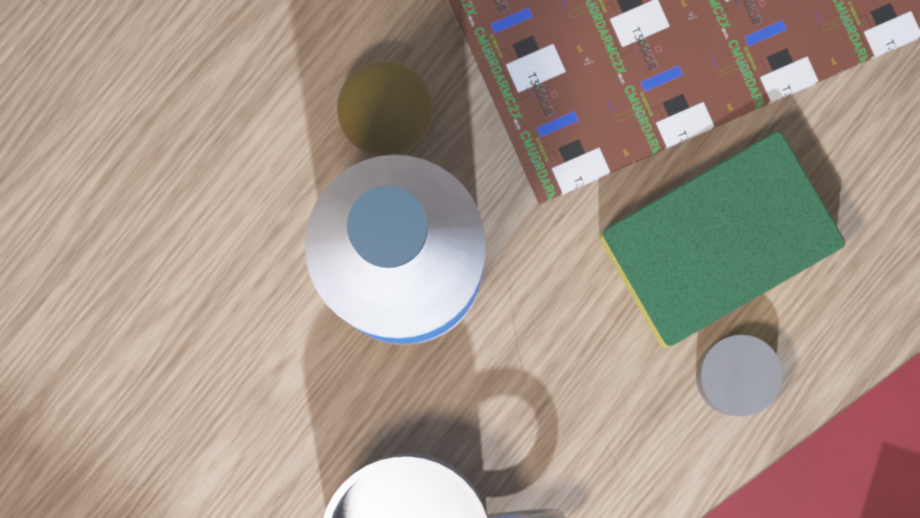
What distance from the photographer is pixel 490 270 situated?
4.003 ft

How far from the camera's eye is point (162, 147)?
1.224m

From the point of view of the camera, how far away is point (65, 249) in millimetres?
1221

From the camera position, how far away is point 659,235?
1187 millimetres

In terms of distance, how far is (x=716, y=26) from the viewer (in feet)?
3.990

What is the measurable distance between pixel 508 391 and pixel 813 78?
21.5 cm

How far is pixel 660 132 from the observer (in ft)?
3.980

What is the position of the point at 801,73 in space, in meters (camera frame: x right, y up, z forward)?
(0.168, 0.092, 1.215)

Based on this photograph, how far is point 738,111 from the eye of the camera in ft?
3.982

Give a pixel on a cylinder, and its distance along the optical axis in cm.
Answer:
(739, 375), 119.0 cm

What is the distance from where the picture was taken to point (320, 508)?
121.3 cm

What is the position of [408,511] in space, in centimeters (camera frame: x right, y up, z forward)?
(-2.5, -12.4, 120.9)

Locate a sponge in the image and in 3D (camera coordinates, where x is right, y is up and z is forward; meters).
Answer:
(721, 239), at (0.126, 0.010, 1.187)

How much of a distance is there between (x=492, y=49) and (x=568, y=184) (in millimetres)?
76

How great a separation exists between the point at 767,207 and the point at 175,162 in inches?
11.51

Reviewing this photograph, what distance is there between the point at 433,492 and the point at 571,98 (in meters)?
0.205
